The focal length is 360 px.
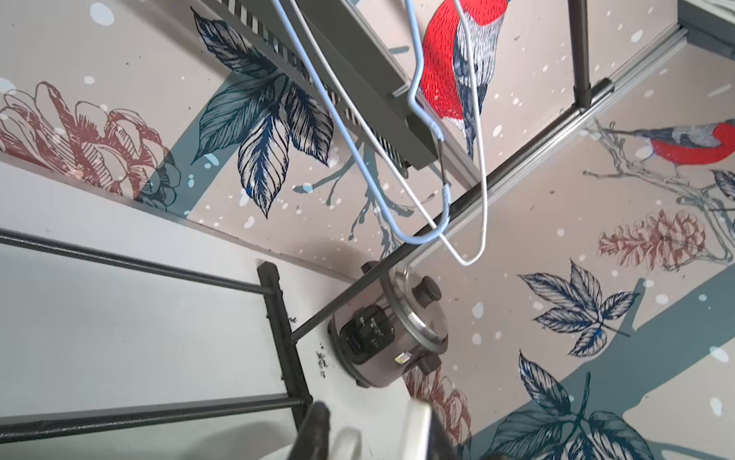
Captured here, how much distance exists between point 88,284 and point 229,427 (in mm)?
235

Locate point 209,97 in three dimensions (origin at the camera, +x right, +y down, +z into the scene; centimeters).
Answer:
(-23.6, -18.6, 53.3)

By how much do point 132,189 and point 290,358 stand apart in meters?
0.360

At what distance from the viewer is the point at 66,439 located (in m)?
0.336

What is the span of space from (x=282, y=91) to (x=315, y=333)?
0.425 m

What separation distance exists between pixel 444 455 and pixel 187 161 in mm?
618

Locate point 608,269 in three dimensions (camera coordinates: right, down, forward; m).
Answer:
(0.485, 0.073, 0.729)

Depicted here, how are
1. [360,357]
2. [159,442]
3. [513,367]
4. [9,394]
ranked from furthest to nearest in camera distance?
[513,367], [360,357], [159,442], [9,394]

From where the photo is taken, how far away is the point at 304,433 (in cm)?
8.3

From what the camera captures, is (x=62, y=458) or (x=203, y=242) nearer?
(x=62, y=458)

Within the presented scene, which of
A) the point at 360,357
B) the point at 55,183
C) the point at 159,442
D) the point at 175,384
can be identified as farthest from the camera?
the point at 360,357

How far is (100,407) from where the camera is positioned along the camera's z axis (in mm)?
370

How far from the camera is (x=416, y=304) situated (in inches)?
27.04

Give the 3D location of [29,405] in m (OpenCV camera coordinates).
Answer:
(-0.301, 0.145, 0.330)

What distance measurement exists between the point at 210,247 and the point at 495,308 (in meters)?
0.628

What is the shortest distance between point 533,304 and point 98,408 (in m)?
0.766

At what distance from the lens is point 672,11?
2.488 ft

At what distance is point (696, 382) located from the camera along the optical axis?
0.609 metres

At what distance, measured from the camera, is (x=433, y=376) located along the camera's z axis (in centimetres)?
90.4

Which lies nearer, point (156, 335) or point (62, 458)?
point (62, 458)

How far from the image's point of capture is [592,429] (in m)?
0.681

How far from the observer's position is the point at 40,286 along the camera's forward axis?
1.282 feet

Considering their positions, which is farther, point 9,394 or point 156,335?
point 156,335
